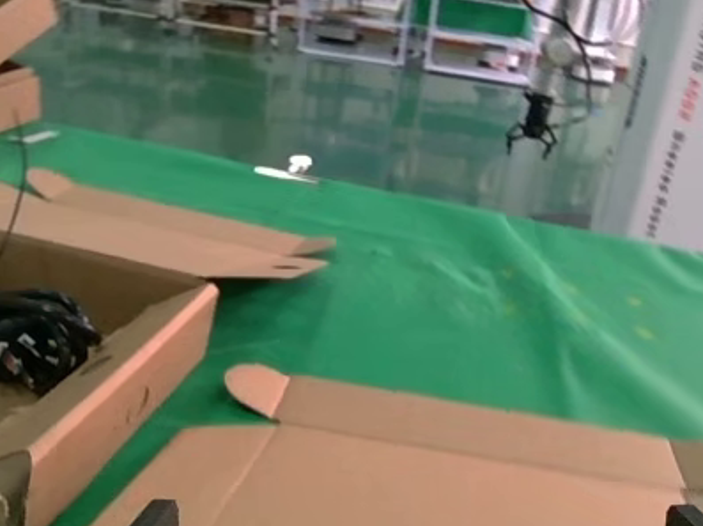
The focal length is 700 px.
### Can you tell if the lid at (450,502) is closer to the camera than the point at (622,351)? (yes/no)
Yes.

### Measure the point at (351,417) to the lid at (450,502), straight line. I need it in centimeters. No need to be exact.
9

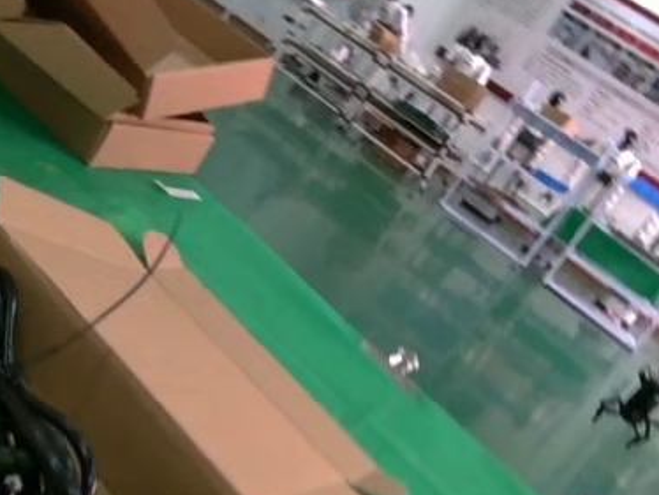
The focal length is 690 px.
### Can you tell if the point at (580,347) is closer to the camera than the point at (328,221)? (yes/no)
No.

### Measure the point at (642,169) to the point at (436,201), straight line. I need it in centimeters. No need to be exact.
165

